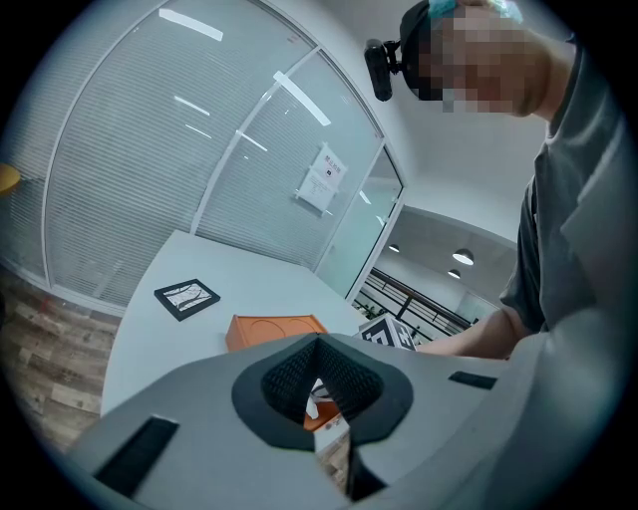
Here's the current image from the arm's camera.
What's the z-distance of pixel <392, 325> from the camera? Give it in cm.
20.6 cm

In terms of distance from the camera, does pixel <354, 289> exceed pixel <445, 301>? Write 1 for yes and 0 for no.
0

Taking pixel <217, 332> as the reference, how far behind it is pixel <406, 225> in depth? Give it in cm.
441.6 cm

In the actual world, pixel <290, 323> is how far from pixel <392, 325>? Give it in cm.
27.0 cm

At what distance from the camera does pixel <376, 125> appear? Give it in cm.
119.5 cm

Report the depth value at pixel <290, 323>. Give it in cm.
38.2 cm

